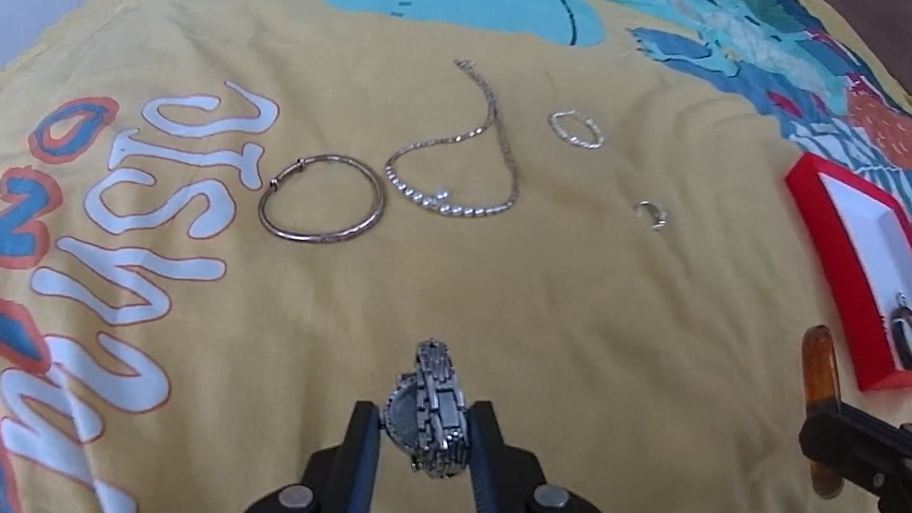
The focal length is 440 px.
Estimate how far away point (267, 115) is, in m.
0.26
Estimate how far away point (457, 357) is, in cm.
18.4
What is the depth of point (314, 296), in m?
0.19
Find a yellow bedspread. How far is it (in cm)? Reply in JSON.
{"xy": [91, 345], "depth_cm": 15.7}
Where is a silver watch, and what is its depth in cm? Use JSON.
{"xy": [424, 416], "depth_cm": 11.5}
